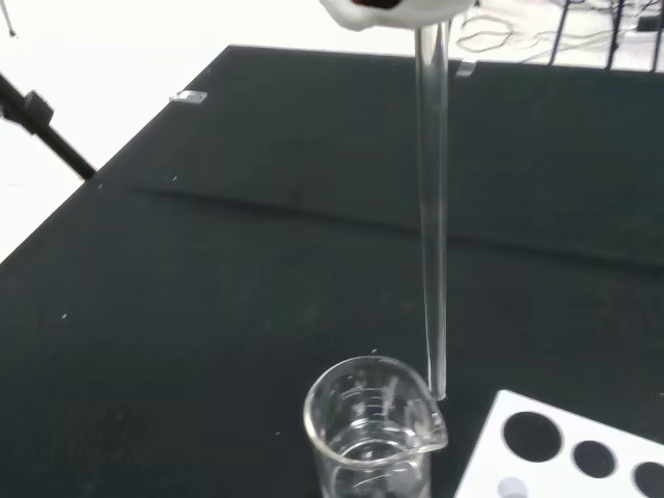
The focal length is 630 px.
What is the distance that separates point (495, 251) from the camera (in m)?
0.549

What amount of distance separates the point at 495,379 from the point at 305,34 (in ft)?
6.906

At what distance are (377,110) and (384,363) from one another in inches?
17.60

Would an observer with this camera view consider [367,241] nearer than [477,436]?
No

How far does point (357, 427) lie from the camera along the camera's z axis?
1.293ft

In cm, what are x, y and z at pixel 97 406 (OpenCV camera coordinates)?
(-17.6, 11.6, 47.3)

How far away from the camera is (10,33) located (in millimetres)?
2610

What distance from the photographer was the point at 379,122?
0.721 metres

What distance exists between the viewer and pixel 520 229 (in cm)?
56.7

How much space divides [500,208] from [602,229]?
0.089 metres

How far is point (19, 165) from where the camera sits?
1.920m

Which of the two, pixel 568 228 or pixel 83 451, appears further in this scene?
pixel 568 228

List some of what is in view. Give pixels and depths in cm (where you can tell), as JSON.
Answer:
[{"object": "glass rod", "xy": [433, 208]}, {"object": "white test tube rack", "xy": [565, 451], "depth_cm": 31.8}, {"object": "beaker", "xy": [372, 430]}]

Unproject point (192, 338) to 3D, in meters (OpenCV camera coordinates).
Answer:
(-0.115, 0.072, 0.511)

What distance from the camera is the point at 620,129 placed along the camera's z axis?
0.664 meters

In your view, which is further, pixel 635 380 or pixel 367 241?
pixel 367 241

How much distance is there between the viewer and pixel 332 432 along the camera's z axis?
1.235ft

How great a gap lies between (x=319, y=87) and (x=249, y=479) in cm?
52.0
